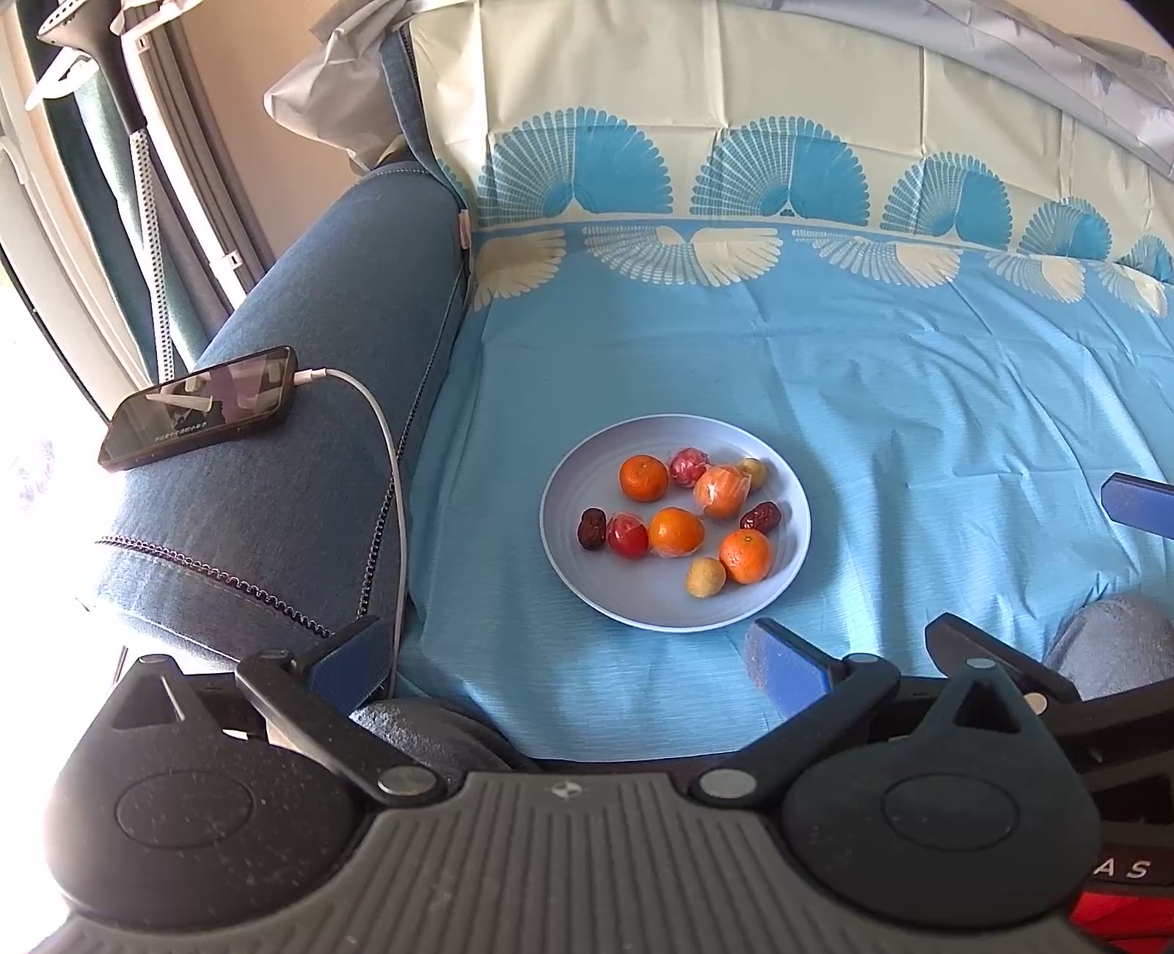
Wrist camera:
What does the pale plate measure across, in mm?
199 mm
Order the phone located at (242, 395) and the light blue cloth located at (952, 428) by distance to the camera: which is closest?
the phone
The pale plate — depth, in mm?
370 mm
